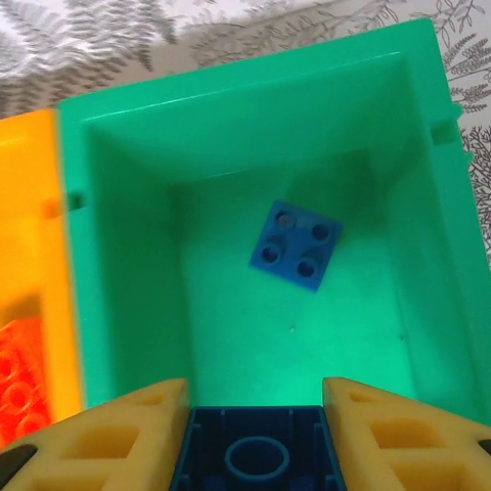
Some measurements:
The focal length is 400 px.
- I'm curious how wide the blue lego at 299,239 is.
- About 3 cm, judging by the image.
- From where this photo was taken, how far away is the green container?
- I'd estimate 16 cm.
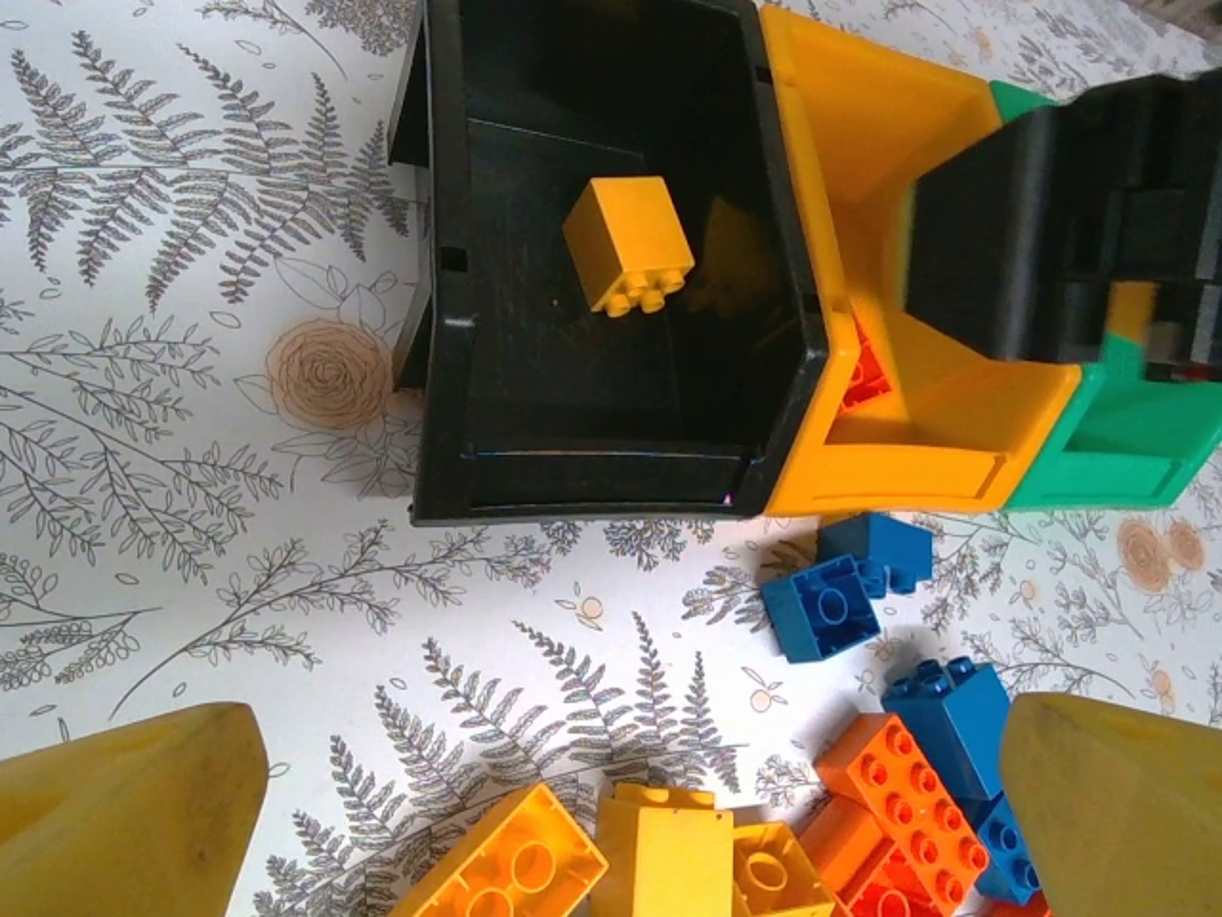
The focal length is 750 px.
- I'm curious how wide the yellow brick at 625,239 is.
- About 4 cm, judging by the image.
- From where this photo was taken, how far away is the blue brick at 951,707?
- I'd estimate 27 cm.
